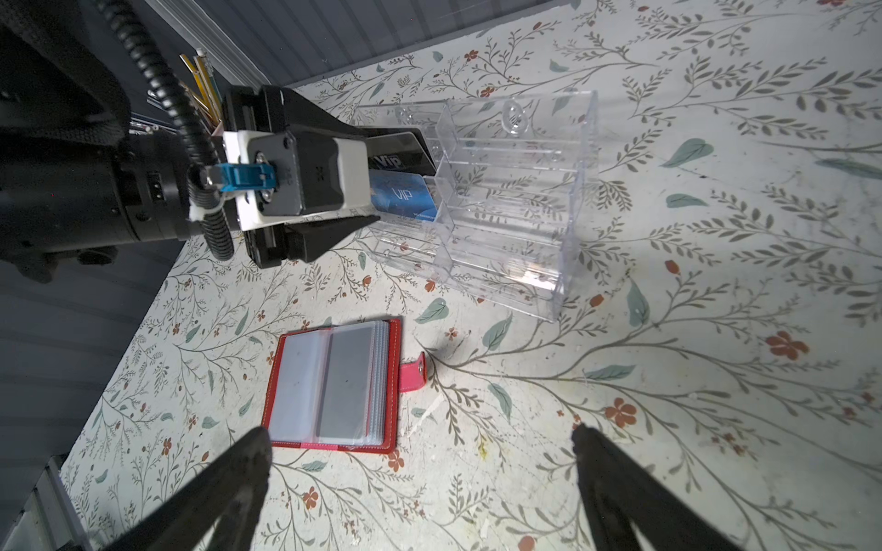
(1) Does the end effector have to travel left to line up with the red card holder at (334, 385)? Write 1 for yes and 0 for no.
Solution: 1
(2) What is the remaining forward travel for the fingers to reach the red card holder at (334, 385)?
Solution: Looks like 14.2 cm.
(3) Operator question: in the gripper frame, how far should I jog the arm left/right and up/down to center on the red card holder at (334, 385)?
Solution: The gripper should go 8.6 cm to the left and 12.3 cm down.
